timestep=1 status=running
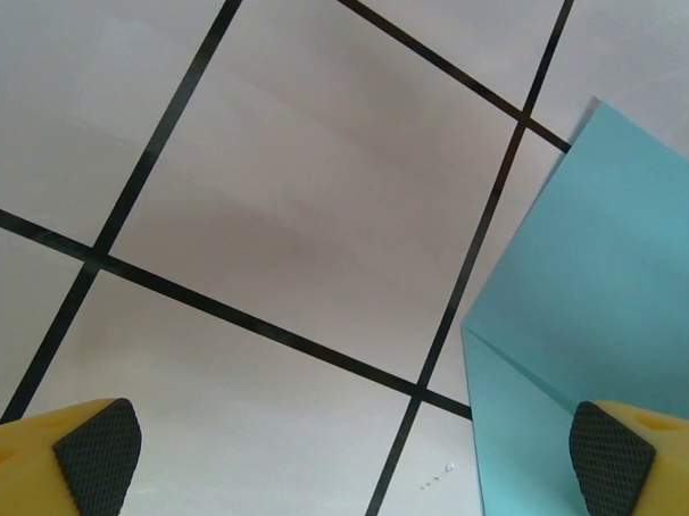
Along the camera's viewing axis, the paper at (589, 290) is 16.3 cm out.
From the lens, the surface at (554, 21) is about 16.2 cm away.
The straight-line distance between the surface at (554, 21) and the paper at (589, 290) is 9.9 cm.
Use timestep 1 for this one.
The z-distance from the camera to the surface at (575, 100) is 16.4 cm.
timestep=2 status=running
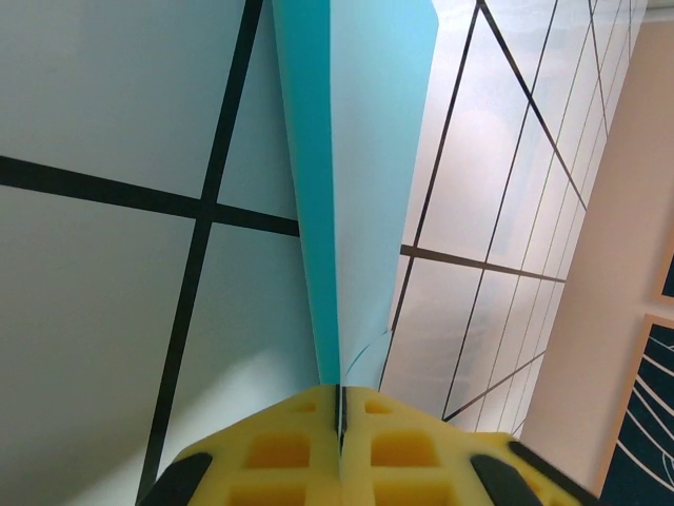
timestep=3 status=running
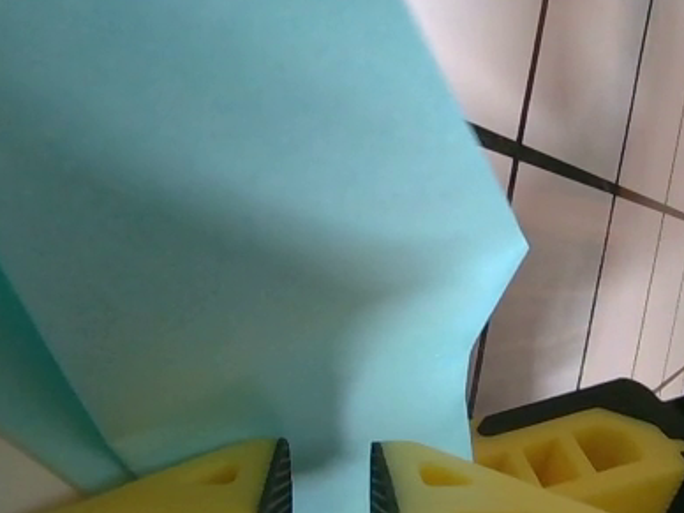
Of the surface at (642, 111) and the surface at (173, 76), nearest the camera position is the surface at (173, 76).
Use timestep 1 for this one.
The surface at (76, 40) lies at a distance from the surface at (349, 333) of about 10.6 cm.
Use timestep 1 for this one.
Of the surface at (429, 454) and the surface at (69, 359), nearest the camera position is the surface at (69, 359).
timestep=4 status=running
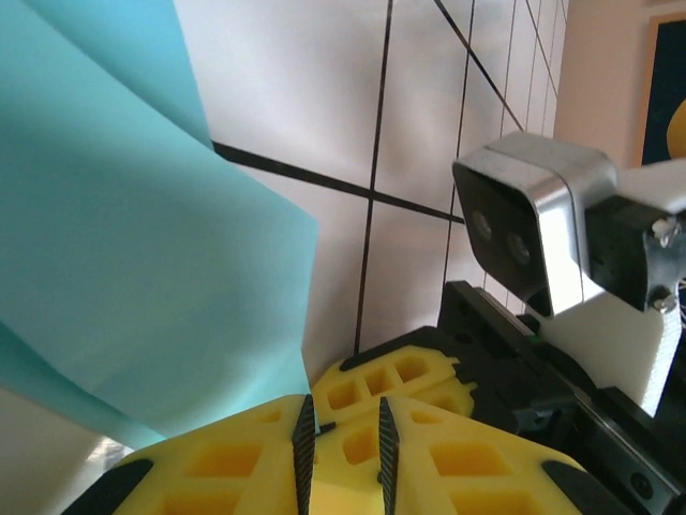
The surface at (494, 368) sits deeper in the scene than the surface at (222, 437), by 5.9 cm.
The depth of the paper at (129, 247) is 8.7 cm.
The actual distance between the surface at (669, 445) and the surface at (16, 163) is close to 15.5 cm.
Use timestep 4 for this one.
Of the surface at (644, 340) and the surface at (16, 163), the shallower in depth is the surface at (16, 163).
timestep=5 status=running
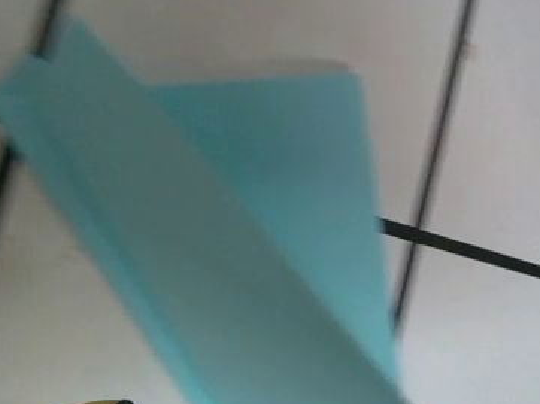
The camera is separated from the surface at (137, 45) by 13.3 cm.
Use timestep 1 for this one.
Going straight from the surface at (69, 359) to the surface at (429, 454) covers 10.6 cm.
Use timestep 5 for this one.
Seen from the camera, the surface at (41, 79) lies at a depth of 12.6 cm.
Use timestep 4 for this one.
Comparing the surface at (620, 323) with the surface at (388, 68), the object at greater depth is the surface at (388, 68).
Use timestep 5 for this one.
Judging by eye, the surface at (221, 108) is 13.9 cm from the camera.
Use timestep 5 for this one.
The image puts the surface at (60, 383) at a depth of 12.8 cm.
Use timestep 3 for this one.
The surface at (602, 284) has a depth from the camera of 25.6 cm.
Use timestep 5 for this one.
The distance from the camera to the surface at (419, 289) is 16.0 cm.
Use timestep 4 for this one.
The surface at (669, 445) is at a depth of 10.7 cm.
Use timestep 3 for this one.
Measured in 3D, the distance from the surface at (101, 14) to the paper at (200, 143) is 1.8 cm.
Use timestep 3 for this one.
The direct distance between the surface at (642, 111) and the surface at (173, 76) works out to 23.0 cm.
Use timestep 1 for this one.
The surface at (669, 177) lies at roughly 17.7 cm from the camera.
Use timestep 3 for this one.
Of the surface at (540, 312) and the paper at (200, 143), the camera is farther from the surface at (540, 312).
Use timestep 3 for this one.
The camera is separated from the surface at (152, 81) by 7.1 cm.
